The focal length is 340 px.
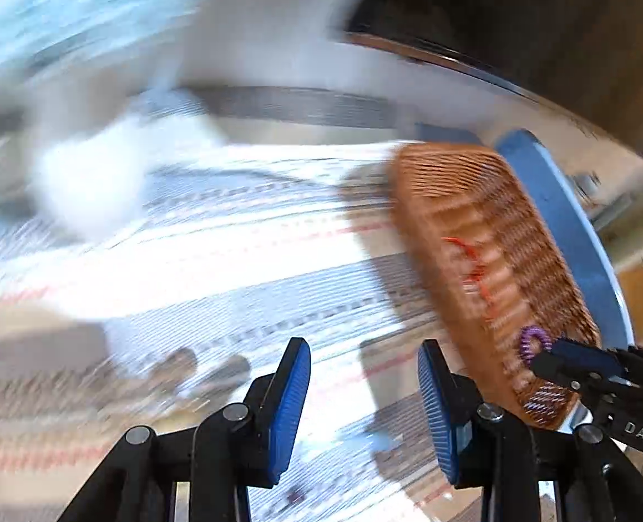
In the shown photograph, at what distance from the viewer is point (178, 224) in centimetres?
26.3

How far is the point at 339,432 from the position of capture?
0.234m

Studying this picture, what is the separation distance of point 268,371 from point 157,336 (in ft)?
0.281

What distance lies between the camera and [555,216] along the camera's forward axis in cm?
39.1

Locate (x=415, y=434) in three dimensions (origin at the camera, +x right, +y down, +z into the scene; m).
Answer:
(0.074, 0.144, 0.249)

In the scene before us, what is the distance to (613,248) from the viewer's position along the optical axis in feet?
4.672

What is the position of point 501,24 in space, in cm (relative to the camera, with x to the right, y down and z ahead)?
(11.8, -16.6, 17.0)

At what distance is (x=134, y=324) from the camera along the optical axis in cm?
22.0

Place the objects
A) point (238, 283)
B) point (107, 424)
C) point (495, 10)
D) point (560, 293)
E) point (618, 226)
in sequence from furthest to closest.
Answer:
point (618, 226) → point (560, 293) → point (238, 283) → point (107, 424) → point (495, 10)

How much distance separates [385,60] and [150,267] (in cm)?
30.2

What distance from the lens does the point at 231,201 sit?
11.31 inches

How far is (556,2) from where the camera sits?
14.7 cm

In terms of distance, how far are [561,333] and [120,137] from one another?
0.469m

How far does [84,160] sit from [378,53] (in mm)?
288

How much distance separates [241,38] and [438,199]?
26.3cm

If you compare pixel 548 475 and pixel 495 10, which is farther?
pixel 495 10

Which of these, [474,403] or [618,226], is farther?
[618,226]

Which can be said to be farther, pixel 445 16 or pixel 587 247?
pixel 587 247

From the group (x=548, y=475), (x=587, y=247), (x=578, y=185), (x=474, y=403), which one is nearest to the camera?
(x=548, y=475)

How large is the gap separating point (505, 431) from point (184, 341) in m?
0.218

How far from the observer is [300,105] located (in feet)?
1.066

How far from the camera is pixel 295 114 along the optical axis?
1.062ft

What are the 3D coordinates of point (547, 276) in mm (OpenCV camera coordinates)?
(257, 18, 328)
